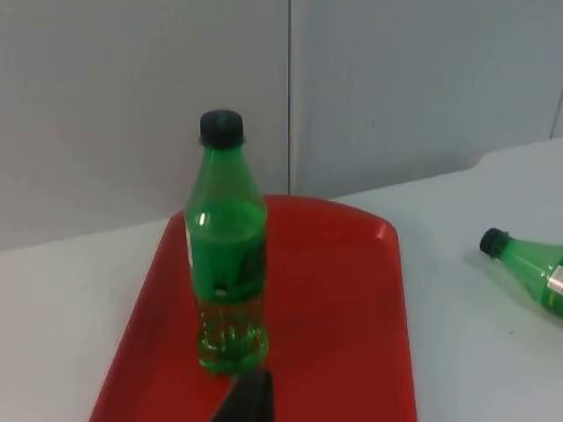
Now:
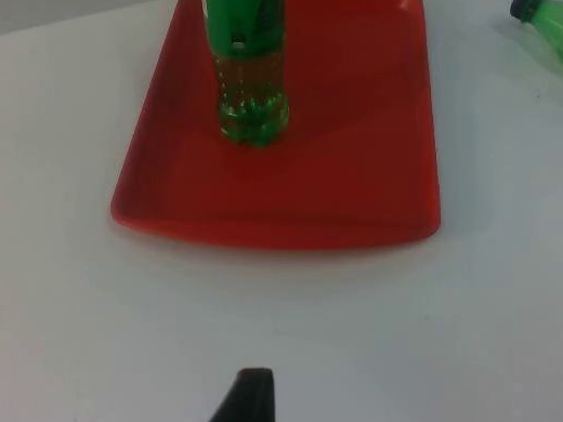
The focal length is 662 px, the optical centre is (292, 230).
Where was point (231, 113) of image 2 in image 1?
[210, 346]
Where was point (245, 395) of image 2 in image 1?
on the gripper
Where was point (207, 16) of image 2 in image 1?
[192, 266]
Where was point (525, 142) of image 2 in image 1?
[503, 382]
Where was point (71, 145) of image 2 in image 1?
[46, 378]
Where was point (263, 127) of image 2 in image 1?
[242, 363]
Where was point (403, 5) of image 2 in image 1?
[379, 236]
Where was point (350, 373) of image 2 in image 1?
out of view
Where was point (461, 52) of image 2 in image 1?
[435, 283]
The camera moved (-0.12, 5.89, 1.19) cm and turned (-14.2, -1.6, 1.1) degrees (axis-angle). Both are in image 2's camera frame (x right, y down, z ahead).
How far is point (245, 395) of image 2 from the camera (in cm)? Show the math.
In image 1: it moves with the camera, so can't triangulate
Depth ≈ 10.1 cm
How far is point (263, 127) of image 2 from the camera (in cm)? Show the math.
In image 1: (242, 363)
Lens distortion: small
Without the rotation = (242, 363) rotated by (14.2, 1.6, -1.1) degrees = (262, 198)
Parallax in y = 198 − 127 = 71 px
Pixels from centre = 198 − 230 = -32 px
Depth = (focal length × move down − pixels from centre × move ahead) ÷ parallax = (662 × 5.89 − (-32) × 1.19) ÷ 71 = (3899.18 − (-38.08)) ÷ 71 = 3937.26 ÷ 71 = 55.5 cm
